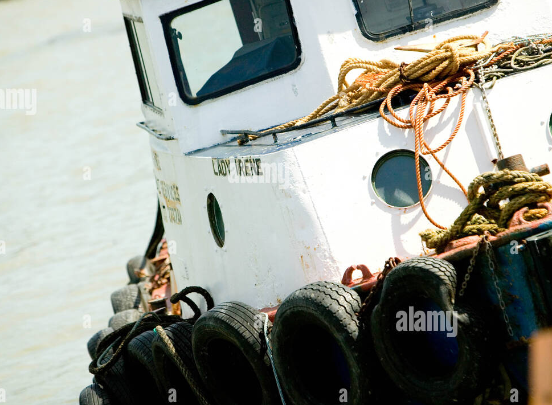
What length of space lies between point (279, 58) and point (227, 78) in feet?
1.43

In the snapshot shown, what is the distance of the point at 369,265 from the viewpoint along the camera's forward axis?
11.3m

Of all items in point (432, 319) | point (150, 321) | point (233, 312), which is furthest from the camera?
point (150, 321)

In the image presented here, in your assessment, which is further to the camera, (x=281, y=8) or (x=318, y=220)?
(x=281, y=8)

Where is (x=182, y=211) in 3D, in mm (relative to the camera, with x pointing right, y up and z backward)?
(-705, -64, -14510)

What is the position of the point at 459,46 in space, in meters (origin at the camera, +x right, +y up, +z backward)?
(1.20, 1.02, -12.62)

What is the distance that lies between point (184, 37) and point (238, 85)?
2.03 ft

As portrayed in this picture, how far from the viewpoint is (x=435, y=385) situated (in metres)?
9.89

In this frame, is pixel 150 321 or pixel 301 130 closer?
pixel 301 130

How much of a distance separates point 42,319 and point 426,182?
1412 cm

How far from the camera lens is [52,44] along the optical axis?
189 ft

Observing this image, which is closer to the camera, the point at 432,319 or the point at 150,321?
the point at 432,319

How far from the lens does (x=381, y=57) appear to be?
13569 millimetres

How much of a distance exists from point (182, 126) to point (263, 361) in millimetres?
2928

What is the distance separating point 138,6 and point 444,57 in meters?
3.34

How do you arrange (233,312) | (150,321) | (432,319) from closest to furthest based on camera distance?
1. (432,319)
2. (233,312)
3. (150,321)

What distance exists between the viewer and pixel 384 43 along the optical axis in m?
13.6

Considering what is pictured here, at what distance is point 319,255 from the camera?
36.9 feet

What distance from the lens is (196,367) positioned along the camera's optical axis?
12.7m

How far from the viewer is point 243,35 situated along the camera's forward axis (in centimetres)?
1394

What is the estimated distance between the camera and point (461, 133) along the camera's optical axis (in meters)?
11.5

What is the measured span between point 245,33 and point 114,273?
13438mm

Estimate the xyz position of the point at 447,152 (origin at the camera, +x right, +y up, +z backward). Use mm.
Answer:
(1024, 300, -11502)
